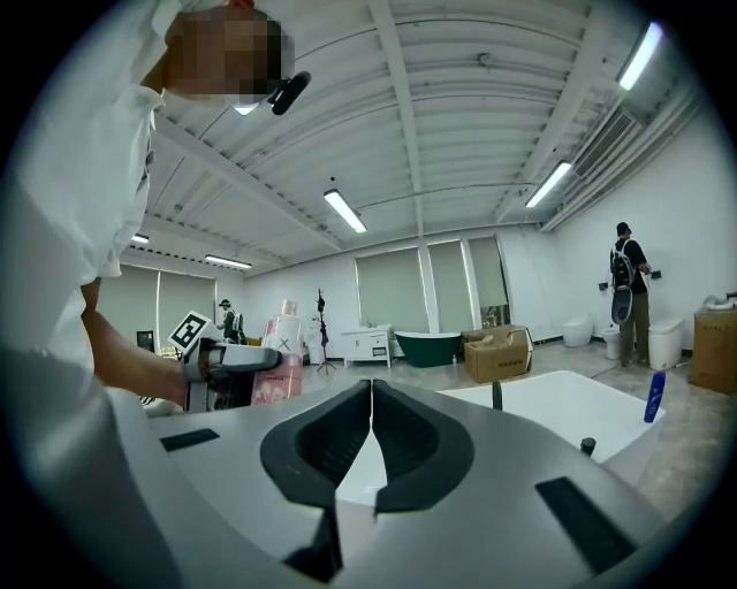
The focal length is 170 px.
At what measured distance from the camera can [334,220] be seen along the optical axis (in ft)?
10.222

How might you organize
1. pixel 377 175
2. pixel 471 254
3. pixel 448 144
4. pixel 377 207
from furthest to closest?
1. pixel 471 254
2. pixel 377 207
3. pixel 377 175
4. pixel 448 144

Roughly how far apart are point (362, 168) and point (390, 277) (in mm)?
2549

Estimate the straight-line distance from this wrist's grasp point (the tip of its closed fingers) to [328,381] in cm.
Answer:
326.1

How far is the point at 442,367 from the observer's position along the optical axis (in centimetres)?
287.1

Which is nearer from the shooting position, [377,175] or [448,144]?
[448,144]

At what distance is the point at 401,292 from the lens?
4015 mm

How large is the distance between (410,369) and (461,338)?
1110mm

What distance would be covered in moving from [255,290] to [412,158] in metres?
5.644

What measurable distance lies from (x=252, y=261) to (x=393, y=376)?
4715 mm

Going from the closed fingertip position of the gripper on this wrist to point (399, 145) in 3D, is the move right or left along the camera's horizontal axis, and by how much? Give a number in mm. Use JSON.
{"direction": "right", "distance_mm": 324}

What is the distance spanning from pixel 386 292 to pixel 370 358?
5.100ft

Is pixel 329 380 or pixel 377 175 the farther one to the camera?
pixel 329 380

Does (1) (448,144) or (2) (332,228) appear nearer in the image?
(1) (448,144)

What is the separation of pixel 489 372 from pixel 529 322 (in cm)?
213.5

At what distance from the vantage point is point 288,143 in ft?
4.543

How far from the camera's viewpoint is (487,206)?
2.839m

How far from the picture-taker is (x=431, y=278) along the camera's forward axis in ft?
12.472

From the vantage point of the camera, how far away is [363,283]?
4257 millimetres

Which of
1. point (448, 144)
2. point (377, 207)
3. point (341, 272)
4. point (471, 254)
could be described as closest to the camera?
point (448, 144)

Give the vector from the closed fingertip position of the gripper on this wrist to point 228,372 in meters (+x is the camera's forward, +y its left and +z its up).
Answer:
(0.093, 0.202, -0.060)

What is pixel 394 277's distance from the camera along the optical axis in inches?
160.69

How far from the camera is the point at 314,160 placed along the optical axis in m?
1.701

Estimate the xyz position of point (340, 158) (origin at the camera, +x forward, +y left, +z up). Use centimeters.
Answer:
(173.1, 36.7, 162.3)

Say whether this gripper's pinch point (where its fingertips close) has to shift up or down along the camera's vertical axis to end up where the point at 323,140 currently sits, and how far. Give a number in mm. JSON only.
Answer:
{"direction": "up", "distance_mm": 1693}

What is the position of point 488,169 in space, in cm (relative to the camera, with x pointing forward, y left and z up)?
(188.6, -168.7, 180.0)

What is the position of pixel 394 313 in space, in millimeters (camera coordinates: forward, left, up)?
(4027, -544, -440)
